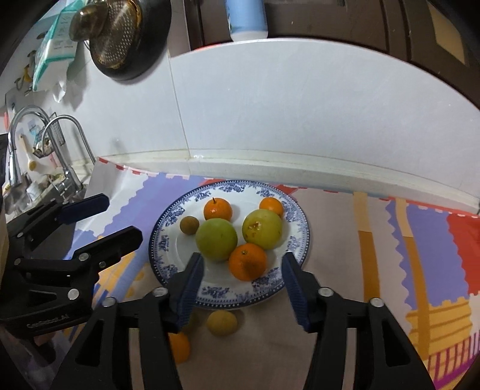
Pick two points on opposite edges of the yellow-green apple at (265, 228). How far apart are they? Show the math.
Physical size ≈ 4.7 cm
Edges: (244, 220), (281, 235)
Size in the image = √((281 - 244)² + (235 - 220)²) = 40 px
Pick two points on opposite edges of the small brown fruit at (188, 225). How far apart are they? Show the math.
Physical size ≈ 2.7 cm
Edges: (184, 233), (193, 216)
Size in the image = √((193 - 184)² + (233 - 216)²) = 19 px
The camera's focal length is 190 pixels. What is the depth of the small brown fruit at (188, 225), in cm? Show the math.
Depth = focal length × physical size / size in the image = 190 × 2.7 / 19 = 27.0 cm
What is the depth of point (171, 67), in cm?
23.4
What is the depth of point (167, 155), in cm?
37.0
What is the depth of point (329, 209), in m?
0.263
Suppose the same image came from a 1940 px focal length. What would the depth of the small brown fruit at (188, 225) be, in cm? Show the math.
Depth = focal length × physical size / size in the image = 1940 × 2.7 / 19 = 275.7 cm
